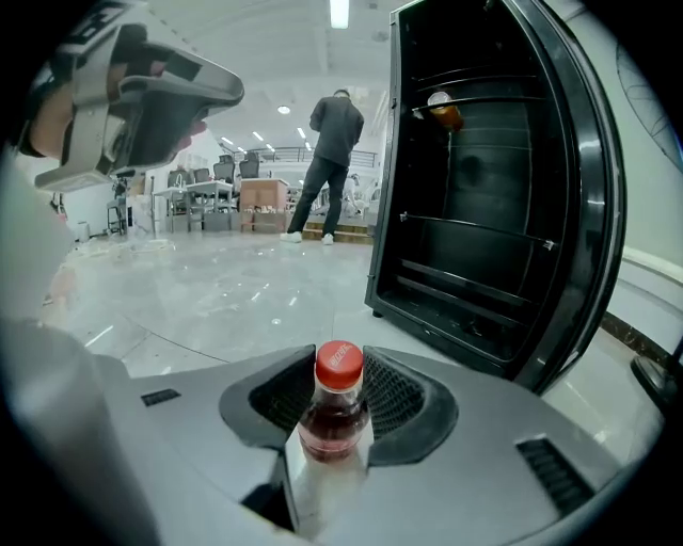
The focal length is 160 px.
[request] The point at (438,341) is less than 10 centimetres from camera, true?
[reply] no
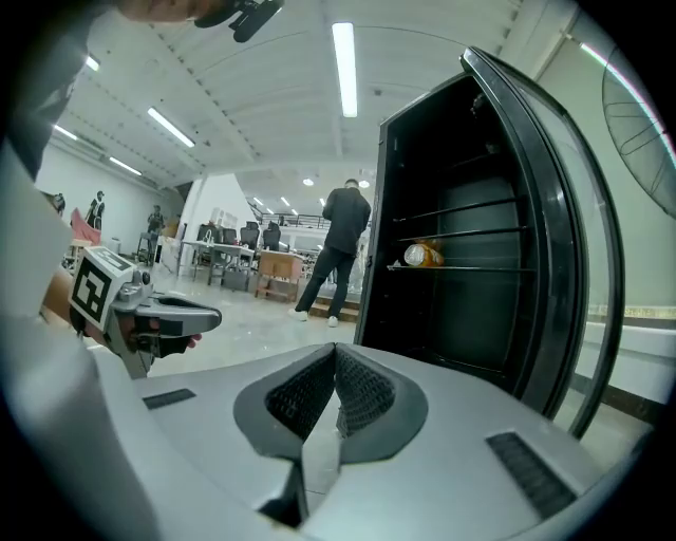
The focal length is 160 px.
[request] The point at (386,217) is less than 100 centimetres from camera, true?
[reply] yes
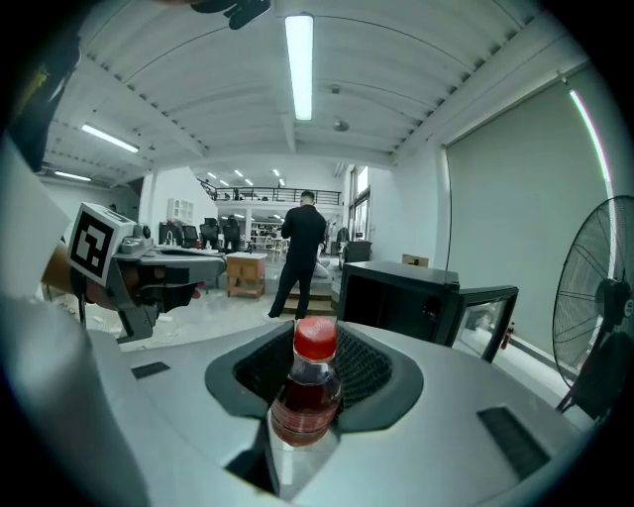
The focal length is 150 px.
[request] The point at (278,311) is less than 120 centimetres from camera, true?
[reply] no
